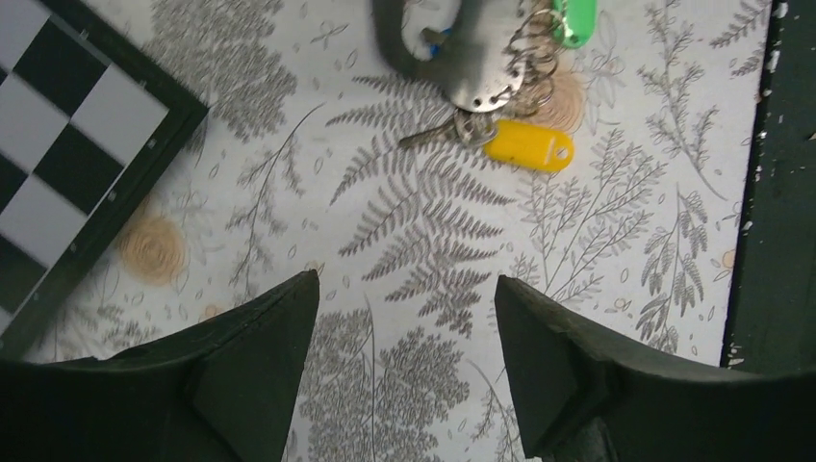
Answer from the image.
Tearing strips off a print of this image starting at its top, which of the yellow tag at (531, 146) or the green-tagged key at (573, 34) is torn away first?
the green-tagged key

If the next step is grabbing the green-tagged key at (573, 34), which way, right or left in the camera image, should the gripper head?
right

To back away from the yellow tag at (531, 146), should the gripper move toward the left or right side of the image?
left

